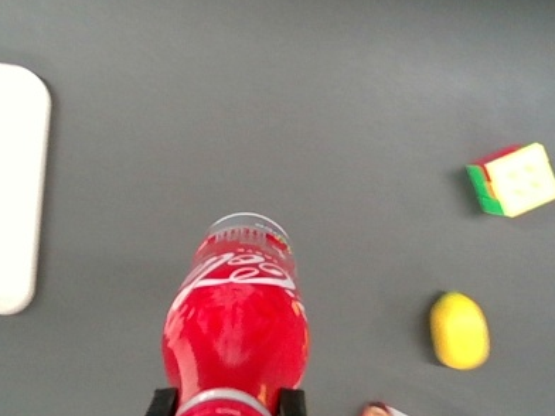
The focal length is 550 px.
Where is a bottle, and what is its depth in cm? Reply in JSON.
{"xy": [235, 338], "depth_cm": 16.0}
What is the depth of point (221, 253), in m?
0.210
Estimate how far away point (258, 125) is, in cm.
58.3
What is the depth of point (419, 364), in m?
0.614
